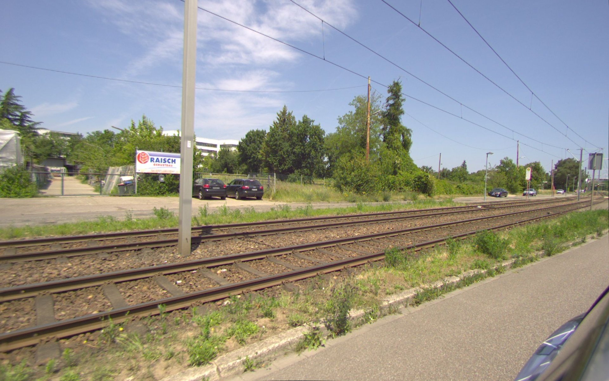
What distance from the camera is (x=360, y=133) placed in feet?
139

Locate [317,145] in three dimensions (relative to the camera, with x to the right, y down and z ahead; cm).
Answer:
(348, -799, 6382)

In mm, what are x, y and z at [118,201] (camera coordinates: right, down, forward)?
(-9844, 782, 17021)

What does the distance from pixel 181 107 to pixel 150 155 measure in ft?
59.8

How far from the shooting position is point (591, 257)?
6.90 m

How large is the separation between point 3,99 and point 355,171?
7890cm

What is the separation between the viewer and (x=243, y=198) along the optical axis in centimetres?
2378

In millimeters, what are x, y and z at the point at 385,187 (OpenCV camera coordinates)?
(8454, 17, 31307)

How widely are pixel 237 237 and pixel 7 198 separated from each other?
17.1m

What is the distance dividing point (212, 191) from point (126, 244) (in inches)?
567

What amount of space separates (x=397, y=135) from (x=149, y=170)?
37.2m

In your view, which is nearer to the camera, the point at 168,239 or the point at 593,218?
the point at 168,239

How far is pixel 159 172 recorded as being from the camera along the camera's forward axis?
22.9 meters

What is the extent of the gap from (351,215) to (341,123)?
4116 cm

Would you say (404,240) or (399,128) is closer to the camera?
(404,240)

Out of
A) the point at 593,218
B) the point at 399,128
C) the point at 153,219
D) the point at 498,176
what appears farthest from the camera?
the point at 498,176

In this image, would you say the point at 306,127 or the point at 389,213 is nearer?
the point at 389,213

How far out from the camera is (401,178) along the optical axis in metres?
34.1

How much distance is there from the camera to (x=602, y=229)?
1028cm

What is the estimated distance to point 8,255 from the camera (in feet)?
17.5

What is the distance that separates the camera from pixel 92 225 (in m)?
8.71

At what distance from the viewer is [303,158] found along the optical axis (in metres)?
68.5

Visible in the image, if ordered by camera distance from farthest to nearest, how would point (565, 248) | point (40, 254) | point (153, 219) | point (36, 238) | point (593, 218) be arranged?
point (593, 218), point (153, 219), point (565, 248), point (36, 238), point (40, 254)
